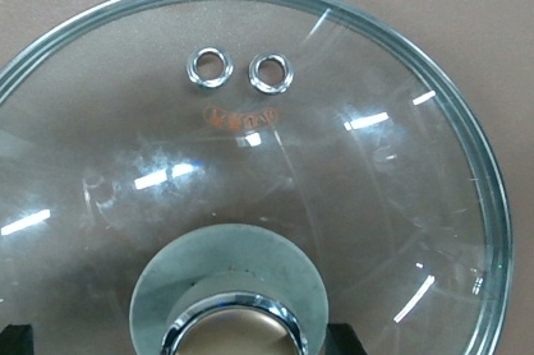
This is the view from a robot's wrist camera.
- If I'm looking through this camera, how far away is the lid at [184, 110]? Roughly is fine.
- 8 in
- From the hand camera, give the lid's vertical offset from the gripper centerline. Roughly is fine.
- up 3 in
